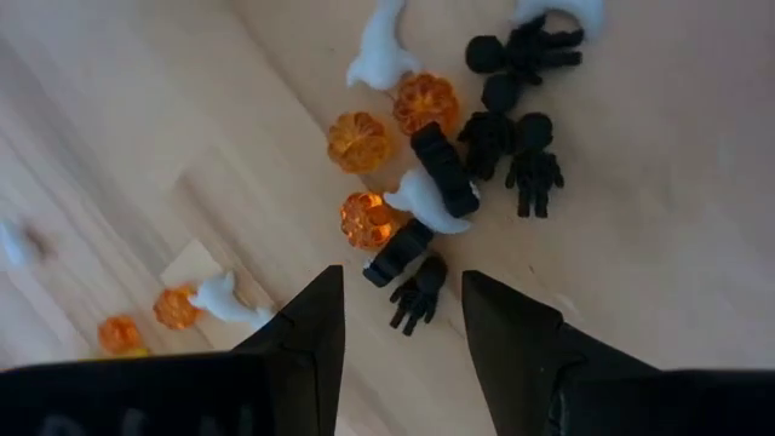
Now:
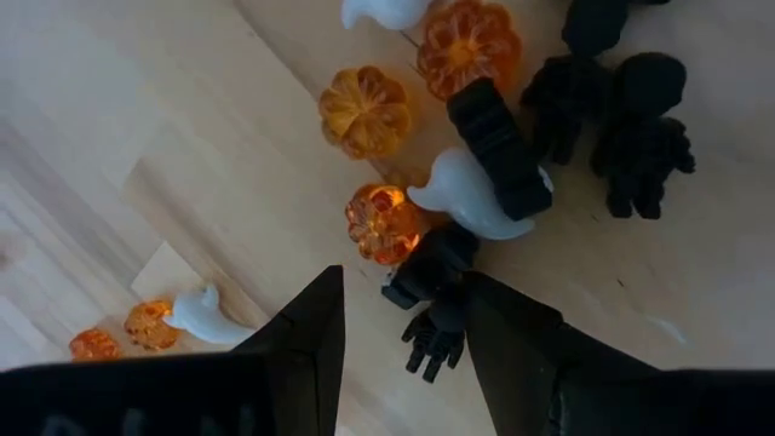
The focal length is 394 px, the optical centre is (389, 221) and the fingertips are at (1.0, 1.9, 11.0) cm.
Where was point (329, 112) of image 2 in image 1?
[334, 139]
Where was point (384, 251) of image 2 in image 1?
[366, 240]
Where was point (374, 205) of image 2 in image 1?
[360, 206]
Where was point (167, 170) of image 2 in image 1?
[206, 180]
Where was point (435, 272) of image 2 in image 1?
[404, 256]
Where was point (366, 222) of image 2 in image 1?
[354, 219]
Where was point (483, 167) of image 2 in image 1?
[435, 182]
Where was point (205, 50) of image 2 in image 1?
[247, 94]
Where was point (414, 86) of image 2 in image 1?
[391, 126]
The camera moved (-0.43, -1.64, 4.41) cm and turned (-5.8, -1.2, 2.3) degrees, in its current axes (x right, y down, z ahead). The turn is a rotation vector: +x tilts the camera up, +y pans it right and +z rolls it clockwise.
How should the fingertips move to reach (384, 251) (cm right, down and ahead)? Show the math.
In image 1: (366, 240)
Lens distortion: small
Without the rotation = (366, 240) rotated by (5.8, 1.2, -2.3) degrees = (374, 201)
Parallax in y = 201 - 251 = -50 px
Pixels from centre = 201 - 221 = -20 px
Depth = (focal length * move down - pixels from centre * move ahead) / parallax = (394 * (-1.64) - (-20) * 4.41) / (-50) = (-646.16 - (-88.2)) / (-50) = -557.96 / (-50) = 11.2 cm
Right of the camera = (x - centre x) * depth / focal length = (384 - 389) * 11.2 / 394 = -0.1 cm
Down from the camera = (y - centre y) * depth / focal length = (251 - 221) * 11.2 / 394 = 0.9 cm
Offset = (right, down, depth) - fingertips = (-0.1, 0.9, 11.2) - (1.0, 1.9, 11.0) = (-1.1, -1.0, 0.2) cm
Would closing now pinch that exact spot? maybe
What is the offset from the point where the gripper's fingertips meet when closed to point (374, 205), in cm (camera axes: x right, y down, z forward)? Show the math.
In image 1: (360, 206)
Lens distortion: small
Without the rotation = (360, 206) rotated by (5.8, 1.2, -2.3) degrees = (367, 167)
Parallax in y = 167 - 205 = -38 px
Pixels from centre = 167 - 221 = -54 px
Depth = (focal length * move down - pixels from centre * move ahead) / parallax = (394 * (-1.64) - (-54) * 4.41) / (-38) = (-646.16 - (-238.14)) / (-38) = -408.02 / (-38) = 10.7 cm
Right of the camera = (x - centre x) * depth / focal length = (374 - 389) * 10.7 / 394 = -0.4 cm
Down from the camera = (y - centre y) * depth / focal length = (205 - 221) * 10.7 / 394 = -0.4 cm
Offset = (right, down, depth) - fingertips = (-0.4, -0.4, 10.7) - (1.0, 1.9, 11.0) = (-1.4, -2.3, -0.3) cm
Would closing now pinch that exact spot? no
